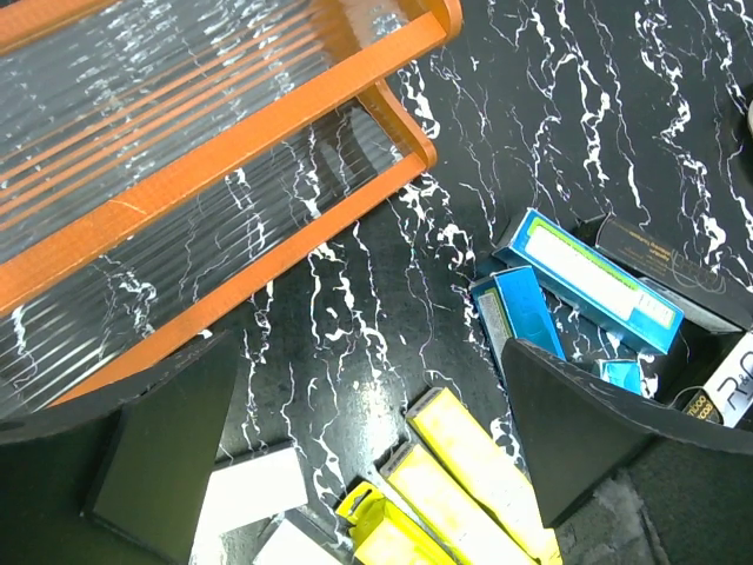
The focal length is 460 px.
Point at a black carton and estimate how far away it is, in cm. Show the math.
Location: (714, 303)
Opposite edges: (656, 291), (678, 252)
Size in pixels = √((678 - 656)² + (291 - 252)²) = 45 px
Physical size ≈ 4.4 cm
Depth = focal length · physical size / size in pixels = 460 · 4.4 / 45 = 45.0 cm
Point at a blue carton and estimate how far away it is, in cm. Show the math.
Location: (610, 297)
Opposite edges: (575, 306), (607, 259)
Size in pixels = √((607 - 575)² + (306 - 259)²) = 57 px
Physical size ≈ 5.3 cm
Depth = focal length · physical size / size in pixels = 460 · 5.3 / 57 = 42.8 cm
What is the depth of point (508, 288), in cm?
39.7
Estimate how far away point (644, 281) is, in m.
0.443
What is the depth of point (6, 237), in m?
0.371
